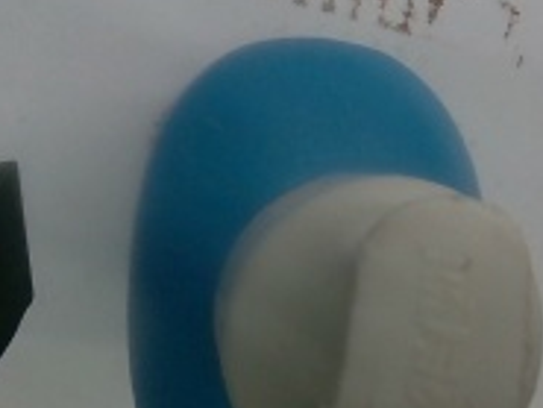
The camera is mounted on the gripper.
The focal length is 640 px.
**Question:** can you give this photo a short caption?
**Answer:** close-up of a blue object with a whitish cap

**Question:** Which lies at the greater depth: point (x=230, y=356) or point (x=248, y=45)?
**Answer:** point (x=248, y=45)

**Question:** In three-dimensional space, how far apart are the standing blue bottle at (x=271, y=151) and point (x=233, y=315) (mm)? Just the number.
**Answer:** 23

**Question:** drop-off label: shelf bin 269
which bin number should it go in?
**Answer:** it should go in bin 269.

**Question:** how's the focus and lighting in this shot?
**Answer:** blurry and a bit dim

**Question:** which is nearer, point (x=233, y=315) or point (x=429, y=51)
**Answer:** point (x=233, y=315)

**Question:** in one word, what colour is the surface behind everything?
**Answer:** white

